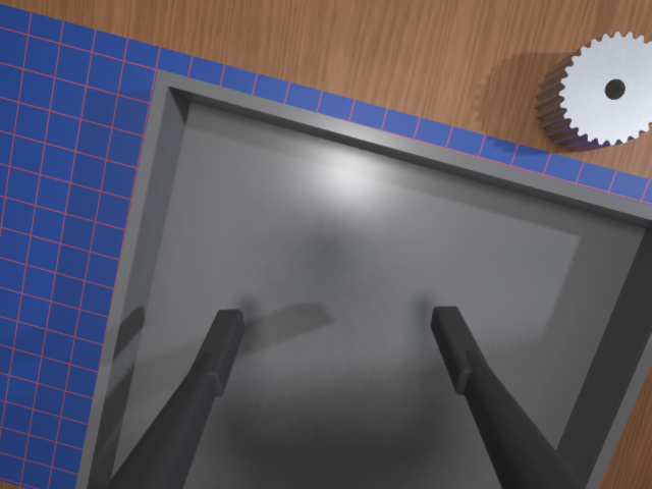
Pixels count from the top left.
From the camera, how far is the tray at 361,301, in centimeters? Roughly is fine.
About 16 cm from the camera.
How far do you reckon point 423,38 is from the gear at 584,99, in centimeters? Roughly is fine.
Around 7 cm.
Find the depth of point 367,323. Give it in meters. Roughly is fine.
I'd estimate 0.17 m.
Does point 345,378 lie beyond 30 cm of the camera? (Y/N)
N
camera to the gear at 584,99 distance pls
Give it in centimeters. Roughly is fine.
14 cm from the camera.
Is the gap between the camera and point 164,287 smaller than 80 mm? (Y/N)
N
